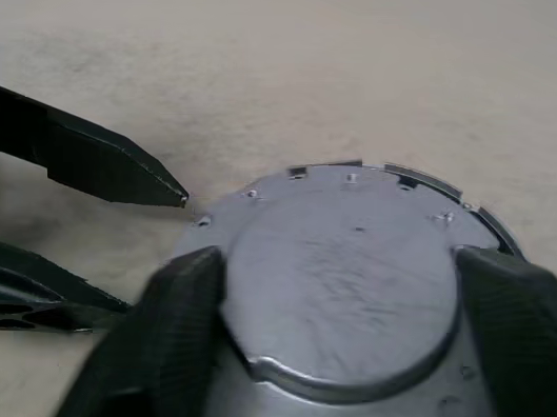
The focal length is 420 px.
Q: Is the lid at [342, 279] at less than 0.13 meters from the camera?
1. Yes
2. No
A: 1
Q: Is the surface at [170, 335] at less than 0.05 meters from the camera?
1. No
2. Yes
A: 1
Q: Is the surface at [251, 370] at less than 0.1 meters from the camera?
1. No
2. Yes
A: 2
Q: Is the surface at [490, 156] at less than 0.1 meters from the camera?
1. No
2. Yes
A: 1
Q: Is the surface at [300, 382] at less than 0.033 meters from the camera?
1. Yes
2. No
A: 2
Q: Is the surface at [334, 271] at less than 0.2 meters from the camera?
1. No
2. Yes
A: 2
